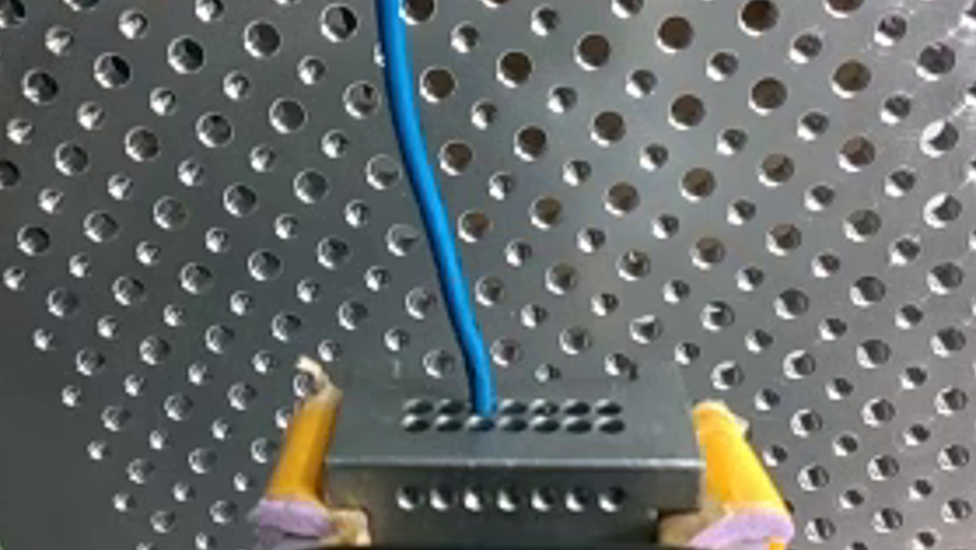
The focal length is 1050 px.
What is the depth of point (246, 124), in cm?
27.3
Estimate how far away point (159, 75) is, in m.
0.268
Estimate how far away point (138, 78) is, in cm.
26.9
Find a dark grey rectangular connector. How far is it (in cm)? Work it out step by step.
Location: (561, 471)
Opposite edges: (326, 474), (696, 452)
Size in the image = √((696 - 326)² + (474 - 452)²) = 371 px
Physical size ≈ 4.7 cm
Depth = focal length · physical size / size in the image = 1050 · 4.7 / 371 = 13.3 cm
